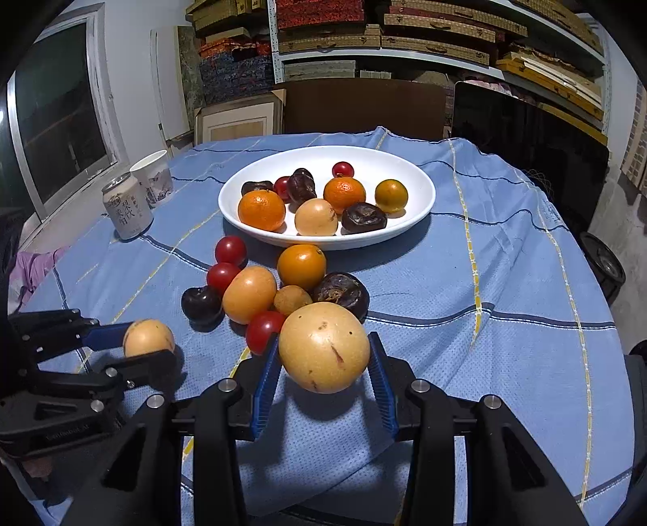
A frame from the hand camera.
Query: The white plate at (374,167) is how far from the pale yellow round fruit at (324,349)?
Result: 31.8 cm
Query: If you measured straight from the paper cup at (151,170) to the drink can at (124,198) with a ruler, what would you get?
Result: 8.2 cm
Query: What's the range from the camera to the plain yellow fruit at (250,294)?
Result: 16.2 cm
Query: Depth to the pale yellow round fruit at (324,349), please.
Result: 9.7 cm
